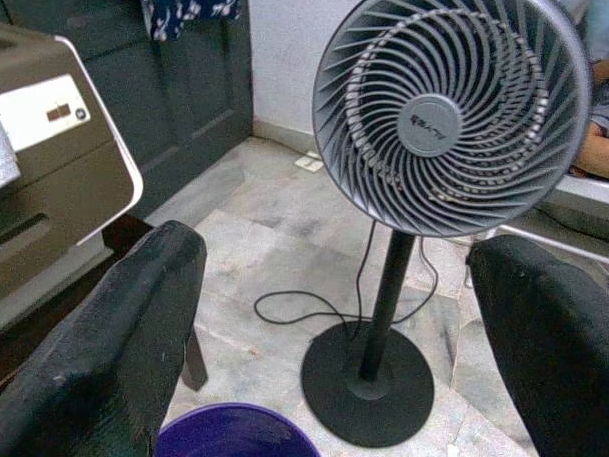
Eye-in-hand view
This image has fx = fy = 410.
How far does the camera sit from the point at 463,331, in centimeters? 99.8 cm.
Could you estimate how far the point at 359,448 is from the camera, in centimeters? 79.6 cm.
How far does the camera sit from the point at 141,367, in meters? 0.065 m.
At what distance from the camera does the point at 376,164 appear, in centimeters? 44.1 cm.
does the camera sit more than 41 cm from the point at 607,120 Yep.
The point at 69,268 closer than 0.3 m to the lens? Nope.
